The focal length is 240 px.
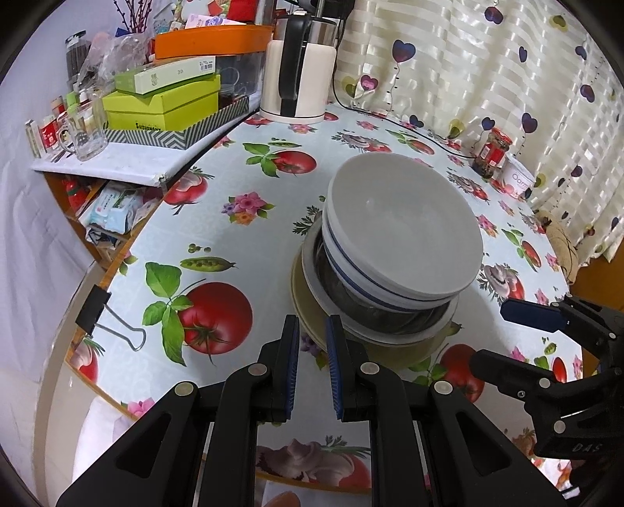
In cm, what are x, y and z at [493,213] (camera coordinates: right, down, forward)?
(36.7, -9.6, 37.1)

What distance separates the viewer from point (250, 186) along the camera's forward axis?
0.953 feet

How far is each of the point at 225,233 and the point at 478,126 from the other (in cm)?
69.5

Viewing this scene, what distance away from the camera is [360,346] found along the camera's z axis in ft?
0.305

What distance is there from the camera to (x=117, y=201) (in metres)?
0.515

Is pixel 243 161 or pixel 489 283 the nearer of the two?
pixel 489 283

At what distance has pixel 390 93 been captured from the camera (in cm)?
49.0

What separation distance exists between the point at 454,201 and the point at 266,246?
0.177 metres

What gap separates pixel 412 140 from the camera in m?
0.497

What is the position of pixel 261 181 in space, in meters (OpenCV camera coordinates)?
(-0.064, -0.106, 0.299)

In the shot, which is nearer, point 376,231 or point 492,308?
point 376,231

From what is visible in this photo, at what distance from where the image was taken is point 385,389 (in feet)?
0.214

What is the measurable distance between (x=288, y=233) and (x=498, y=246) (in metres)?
0.344

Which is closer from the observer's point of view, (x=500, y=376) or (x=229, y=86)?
(x=500, y=376)

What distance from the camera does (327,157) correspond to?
1.177ft

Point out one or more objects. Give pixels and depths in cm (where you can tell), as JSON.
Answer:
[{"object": "tabletop", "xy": [242, 183], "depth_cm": 29.1}, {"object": "blue-banded bowl", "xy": [351, 269], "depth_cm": 12.3}, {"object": "electric kettle", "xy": [296, 78], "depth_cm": 31.3}, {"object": "curtain", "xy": [488, 70]}, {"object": "binder clip", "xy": [101, 316]}, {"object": "shelf", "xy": [117, 164], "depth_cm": 29.7}]

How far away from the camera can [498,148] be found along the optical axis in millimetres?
400

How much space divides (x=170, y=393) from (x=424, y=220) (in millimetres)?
165
